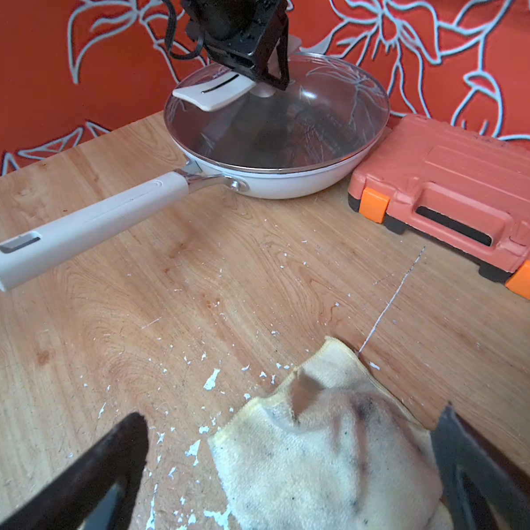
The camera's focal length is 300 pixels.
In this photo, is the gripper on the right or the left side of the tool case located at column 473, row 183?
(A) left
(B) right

A

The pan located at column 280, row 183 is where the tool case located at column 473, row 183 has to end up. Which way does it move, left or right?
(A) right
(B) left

B

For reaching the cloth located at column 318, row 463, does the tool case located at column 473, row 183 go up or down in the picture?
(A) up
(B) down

B

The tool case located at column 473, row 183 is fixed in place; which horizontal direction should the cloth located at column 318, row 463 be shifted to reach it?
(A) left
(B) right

B

